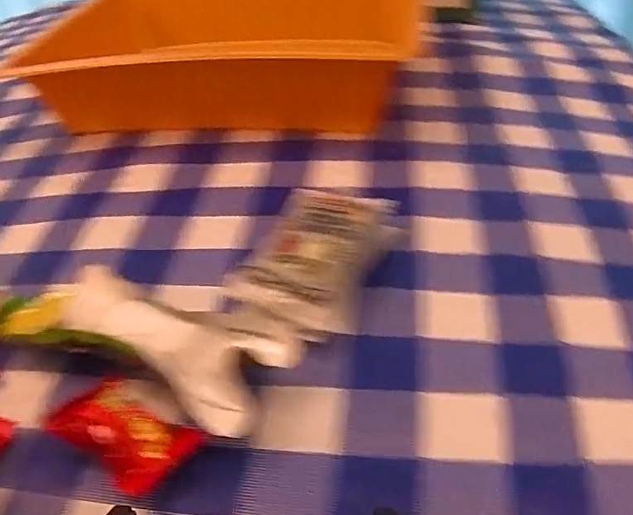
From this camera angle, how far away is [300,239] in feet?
0.827

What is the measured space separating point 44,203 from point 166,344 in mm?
182

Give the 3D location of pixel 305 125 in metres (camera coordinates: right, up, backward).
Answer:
(-0.006, 0.080, -0.371)

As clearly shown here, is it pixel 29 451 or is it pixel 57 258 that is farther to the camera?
pixel 57 258

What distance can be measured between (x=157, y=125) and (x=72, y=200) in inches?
3.37

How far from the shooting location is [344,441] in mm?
196

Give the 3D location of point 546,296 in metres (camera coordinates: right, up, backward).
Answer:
(0.097, -0.013, -0.248)

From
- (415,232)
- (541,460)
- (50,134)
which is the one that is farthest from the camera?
(50,134)

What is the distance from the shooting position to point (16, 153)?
1.308 feet

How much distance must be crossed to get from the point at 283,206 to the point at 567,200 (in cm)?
14.8

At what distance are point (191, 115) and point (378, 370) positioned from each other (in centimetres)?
22.8

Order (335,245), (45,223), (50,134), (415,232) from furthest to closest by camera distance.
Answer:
(50,134) > (45,223) > (415,232) > (335,245)

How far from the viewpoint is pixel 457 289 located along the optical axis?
25.4 centimetres

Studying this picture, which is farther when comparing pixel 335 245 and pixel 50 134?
pixel 50 134

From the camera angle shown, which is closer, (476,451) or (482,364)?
(476,451)

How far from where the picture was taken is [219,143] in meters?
0.373

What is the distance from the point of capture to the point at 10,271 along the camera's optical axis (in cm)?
28.9

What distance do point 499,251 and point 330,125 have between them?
14.0 cm

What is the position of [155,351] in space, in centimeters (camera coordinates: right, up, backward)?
(-5.4, -3.1, -20.3)

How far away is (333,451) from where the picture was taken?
0.193m

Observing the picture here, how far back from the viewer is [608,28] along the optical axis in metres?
0.551

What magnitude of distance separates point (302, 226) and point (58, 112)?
22.8 centimetres

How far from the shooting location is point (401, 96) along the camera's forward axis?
0.414m
